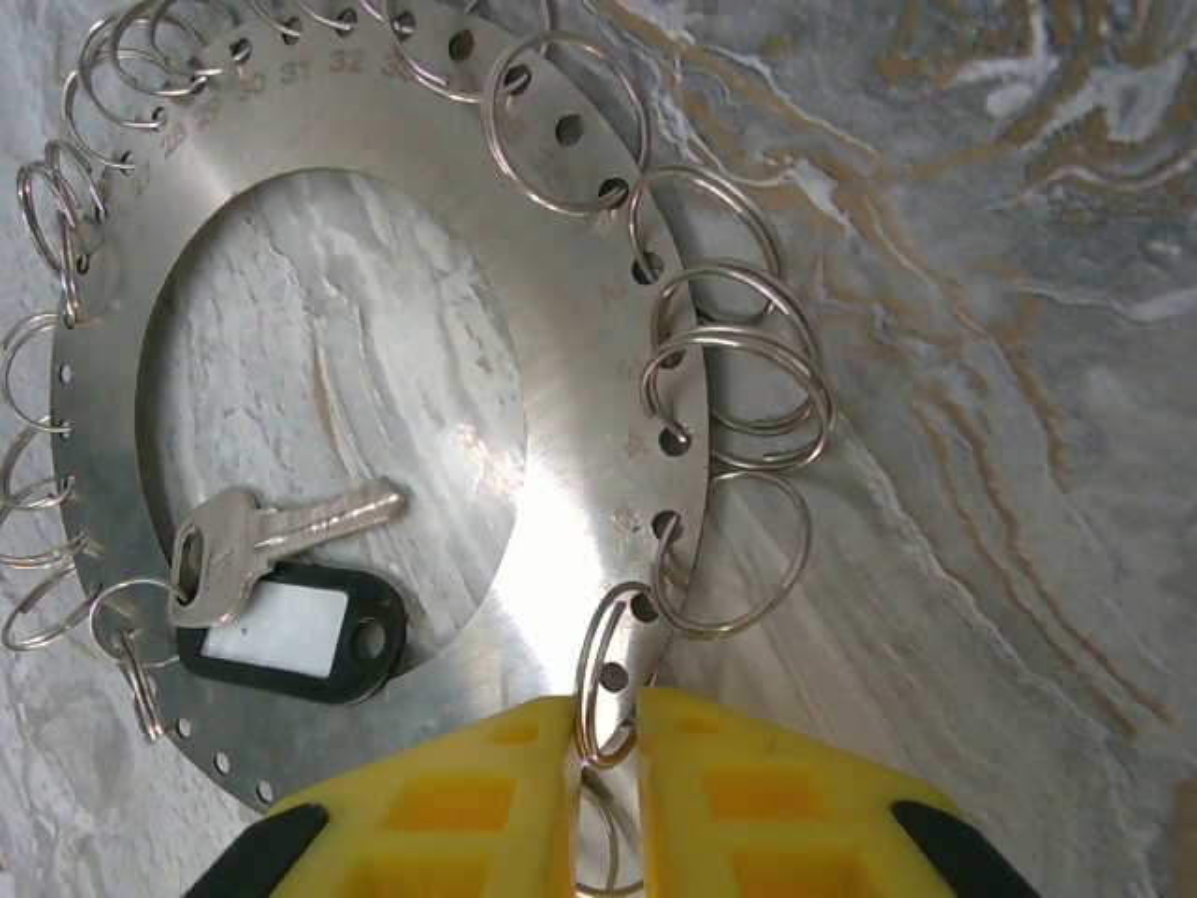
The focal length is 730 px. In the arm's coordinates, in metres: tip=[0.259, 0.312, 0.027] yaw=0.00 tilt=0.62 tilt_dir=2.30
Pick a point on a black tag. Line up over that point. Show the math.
Black tag: pixel (300, 637)
Going straight down, the gripper lands at: (635, 705)
Error right in the image: about -0.060 m
Error up in the image: about 0.005 m
Image right, in the arm's axes = (cos(yaw), sin(yaw)) = (cos(0.00), sin(0.00)) = (1.000, 0.000)
Image up, in the arm's axes = (-sin(yaw), cos(yaw)) = (0.000, 1.000)
Move = error right * image right + error up * image up = -0.060 * (1.000, 0.000) + 0.005 * (0.000, 1.000) = (-0.060, 0.005) m
Target = tip + move = (0.259, 0.312) + (-0.060, 0.005) = (0.199, 0.317) m
Length of the move = sqrt((-0.060)^2 + 0.005^2) = 0.060 m
Already lined up (within 0.02 m)? 0.060 >= 0.02, so no
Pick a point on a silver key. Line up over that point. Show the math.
Silver key: pixel (281, 539)
Going straight down, the gripper lands at: (635, 705)
Error right in the image: about -0.067 m
Error up in the image: about 0.021 m
Image right, in the arm's axes = (cos(yaw), sin(yaw)) = (cos(0.00), sin(0.00)) = (1.000, 0.000)
Image up, in the arm's axes = (-sin(yaw), cos(yaw)) = (0.000, 1.000)
Move = error right * image right + error up * image up = -0.067 * (1.000, 0.000) + 0.021 * (0.000, 1.000) = (-0.067, 0.021) m
Target = tip + move = (0.259, 0.312) + (-0.067, 0.021) = (0.192, 0.333) m
Length of the move = sqrt((-0.067)^2 + 0.021^2) = 0.070 m
Already lined up (within 0.02 m)? 0.070 >= 0.02, so no
